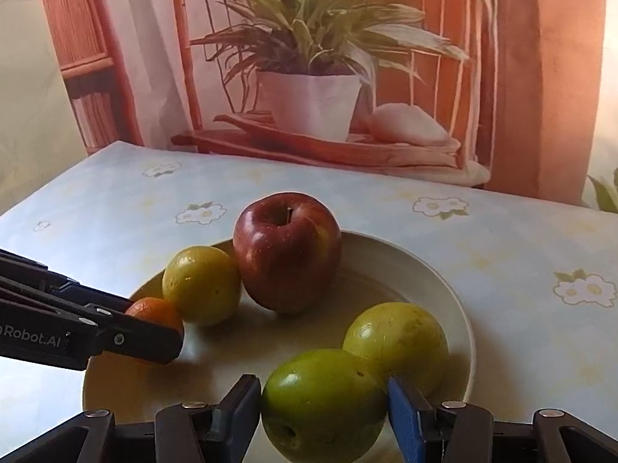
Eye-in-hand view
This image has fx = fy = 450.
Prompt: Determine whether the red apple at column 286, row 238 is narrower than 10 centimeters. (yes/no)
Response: yes

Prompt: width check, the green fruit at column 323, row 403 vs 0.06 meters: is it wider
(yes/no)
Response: no

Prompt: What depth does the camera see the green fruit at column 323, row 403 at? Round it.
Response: ~13 centimeters

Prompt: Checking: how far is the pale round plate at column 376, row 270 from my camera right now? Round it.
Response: ~26 centimeters

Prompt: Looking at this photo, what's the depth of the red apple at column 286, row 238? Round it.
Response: ~23 centimeters

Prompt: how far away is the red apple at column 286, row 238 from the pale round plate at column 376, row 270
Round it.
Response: ~6 centimeters

